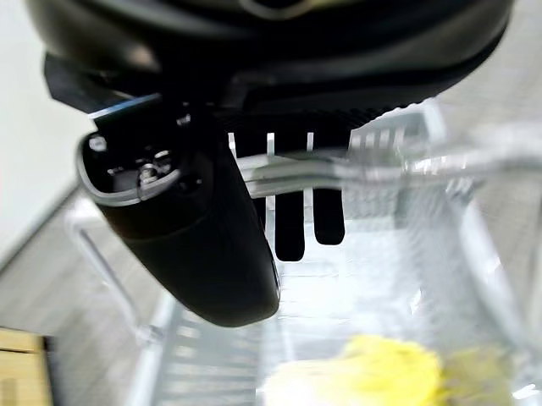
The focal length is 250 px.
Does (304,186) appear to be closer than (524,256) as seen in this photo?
Yes

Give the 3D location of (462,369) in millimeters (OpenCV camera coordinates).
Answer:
(175, 144, 231)

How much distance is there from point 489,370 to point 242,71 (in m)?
0.29

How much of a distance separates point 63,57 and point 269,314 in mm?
79

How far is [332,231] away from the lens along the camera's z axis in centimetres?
11.8

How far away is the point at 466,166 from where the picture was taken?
0.554 feet

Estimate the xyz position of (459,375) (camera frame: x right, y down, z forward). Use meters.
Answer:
(0.174, 0.151, 0.234)

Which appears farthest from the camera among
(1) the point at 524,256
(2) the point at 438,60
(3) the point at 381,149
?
(1) the point at 524,256

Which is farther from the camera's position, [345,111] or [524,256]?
[524,256]

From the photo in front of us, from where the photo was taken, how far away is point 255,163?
9.2cm

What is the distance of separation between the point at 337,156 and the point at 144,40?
6.7cm

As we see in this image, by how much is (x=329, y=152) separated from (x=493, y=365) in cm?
24.9

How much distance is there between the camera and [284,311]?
1.208ft

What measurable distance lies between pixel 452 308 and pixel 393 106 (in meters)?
0.27

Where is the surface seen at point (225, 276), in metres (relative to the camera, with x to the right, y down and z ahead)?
(-0.011, 0.016, 0.062)

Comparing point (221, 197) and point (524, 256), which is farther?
point (524, 256)

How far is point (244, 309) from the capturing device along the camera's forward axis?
0.07m

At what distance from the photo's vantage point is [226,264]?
60 millimetres

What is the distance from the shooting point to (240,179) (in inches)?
2.40

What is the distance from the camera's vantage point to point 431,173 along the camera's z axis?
162 mm

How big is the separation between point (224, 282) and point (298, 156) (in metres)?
0.05

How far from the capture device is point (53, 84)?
0.06 metres

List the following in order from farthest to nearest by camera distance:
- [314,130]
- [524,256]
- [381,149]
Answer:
1. [524,256]
2. [381,149]
3. [314,130]
